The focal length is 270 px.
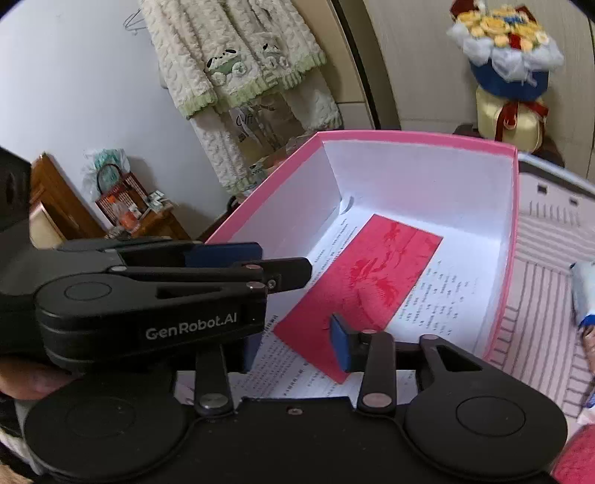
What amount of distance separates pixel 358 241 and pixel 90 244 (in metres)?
0.255

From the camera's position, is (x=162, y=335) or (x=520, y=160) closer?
(x=162, y=335)

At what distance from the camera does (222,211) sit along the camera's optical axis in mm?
1630

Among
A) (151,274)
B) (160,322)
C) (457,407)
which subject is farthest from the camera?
(151,274)

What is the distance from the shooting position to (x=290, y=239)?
28.9 cm

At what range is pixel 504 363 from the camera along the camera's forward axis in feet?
0.540

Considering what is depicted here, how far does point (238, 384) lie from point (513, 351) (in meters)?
0.249

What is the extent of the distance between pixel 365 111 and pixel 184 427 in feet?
3.929

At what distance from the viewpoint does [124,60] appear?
897mm

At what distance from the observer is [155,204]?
41.26 inches

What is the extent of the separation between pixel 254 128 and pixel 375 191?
50.16 inches

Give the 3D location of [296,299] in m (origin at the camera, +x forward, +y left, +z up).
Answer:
(0.282, -0.002, -0.042)

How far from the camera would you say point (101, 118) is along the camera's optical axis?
0.959 m

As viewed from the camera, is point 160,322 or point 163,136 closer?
point 160,322

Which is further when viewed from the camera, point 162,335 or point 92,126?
point 92,126

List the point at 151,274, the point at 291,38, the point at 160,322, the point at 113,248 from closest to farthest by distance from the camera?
1. the point at 160,322
2. the point at 151,274
3. the point at 113,248
4. the point at 291,38

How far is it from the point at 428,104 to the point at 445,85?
96 millimetres

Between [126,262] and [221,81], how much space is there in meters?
0.812

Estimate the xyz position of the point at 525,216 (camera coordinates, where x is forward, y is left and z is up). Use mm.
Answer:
(238, -271, 49)

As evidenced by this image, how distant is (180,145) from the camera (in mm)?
1291

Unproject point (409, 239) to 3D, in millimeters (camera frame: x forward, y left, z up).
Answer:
(274, -121, 19)

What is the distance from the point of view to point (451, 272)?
233mm

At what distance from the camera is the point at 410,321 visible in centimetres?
22.1
